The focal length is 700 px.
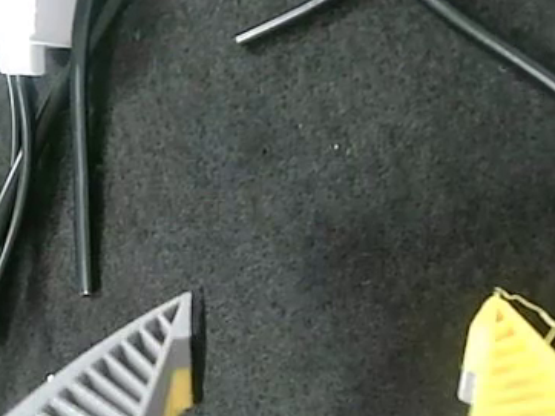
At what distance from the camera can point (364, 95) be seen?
0.147 metres

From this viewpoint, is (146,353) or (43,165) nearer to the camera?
(146,353)

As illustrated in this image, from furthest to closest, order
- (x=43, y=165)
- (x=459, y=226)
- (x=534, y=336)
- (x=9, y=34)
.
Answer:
(x=43, y=165)
(x=9, y=34)
(x=459, y=226)
(x=534, y=336)

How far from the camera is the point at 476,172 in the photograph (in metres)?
0.136

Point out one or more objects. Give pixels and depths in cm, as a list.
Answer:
- black tabletop (264,157): 15.5 cm

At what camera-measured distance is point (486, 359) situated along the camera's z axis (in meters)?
0.104

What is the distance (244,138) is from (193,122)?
0.014 meters

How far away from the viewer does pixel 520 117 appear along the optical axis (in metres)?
0.134

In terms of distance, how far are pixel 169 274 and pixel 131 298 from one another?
0.040ft

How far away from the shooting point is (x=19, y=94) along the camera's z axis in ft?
0.569

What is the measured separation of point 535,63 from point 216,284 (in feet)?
0.258

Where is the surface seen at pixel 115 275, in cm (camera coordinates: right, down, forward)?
(-3.9, 1.6, 16.7)

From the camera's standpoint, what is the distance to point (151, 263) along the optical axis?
16.4 centimetres

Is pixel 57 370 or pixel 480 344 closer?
pixel 480 344

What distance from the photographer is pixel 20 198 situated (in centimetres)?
17.3

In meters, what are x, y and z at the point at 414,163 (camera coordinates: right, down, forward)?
(0.027, -0.009, 0.141)

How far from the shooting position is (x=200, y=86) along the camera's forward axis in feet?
0.535

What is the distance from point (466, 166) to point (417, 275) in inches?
0.91
